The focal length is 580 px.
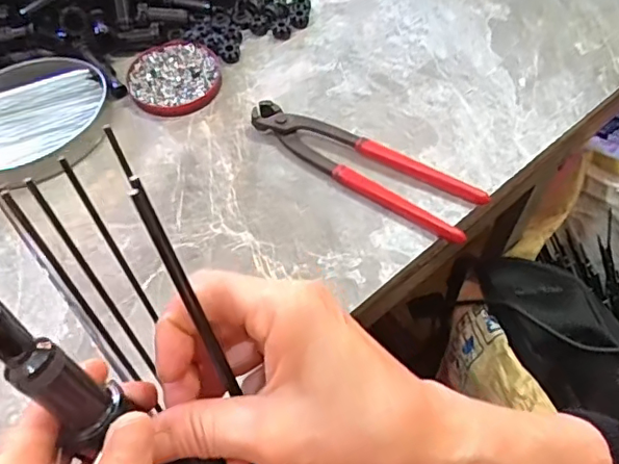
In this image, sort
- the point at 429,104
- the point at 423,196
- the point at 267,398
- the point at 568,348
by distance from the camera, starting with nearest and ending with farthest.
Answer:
the point at 267,398 < the point at 423,196 < the point at 429,104 < the point at 568,348

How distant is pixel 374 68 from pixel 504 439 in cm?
37.3

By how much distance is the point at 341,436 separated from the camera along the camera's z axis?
217mm

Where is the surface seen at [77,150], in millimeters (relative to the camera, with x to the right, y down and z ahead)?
(-187, -66, 479)

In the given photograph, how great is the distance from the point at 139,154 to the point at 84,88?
8.2cm

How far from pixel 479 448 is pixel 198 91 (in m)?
0.388

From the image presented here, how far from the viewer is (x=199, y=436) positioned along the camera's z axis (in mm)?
231

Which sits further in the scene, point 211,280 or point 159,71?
point 159,71

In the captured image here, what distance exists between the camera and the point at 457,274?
0.688m

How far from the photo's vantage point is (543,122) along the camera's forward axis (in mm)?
479

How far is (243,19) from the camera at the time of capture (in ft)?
1.826

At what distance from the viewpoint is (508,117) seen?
486 millimetres

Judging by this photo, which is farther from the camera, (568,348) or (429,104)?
(568,348)

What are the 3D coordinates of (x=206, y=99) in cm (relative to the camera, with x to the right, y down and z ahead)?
(-8.9, -11.5, 50.8)

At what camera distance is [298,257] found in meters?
0.426

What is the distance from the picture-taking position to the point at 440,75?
51.8 centimetres

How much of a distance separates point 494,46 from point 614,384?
0.334 m

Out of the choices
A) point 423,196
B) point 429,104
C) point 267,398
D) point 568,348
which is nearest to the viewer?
point 267,398

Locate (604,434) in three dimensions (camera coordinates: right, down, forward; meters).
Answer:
(0.139, 0.095, 0.266)

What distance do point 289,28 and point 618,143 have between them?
3.561 feet

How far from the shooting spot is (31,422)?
21.7 cm

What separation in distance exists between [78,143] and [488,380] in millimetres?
452

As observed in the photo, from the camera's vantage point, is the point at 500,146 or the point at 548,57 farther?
the point at 548,57
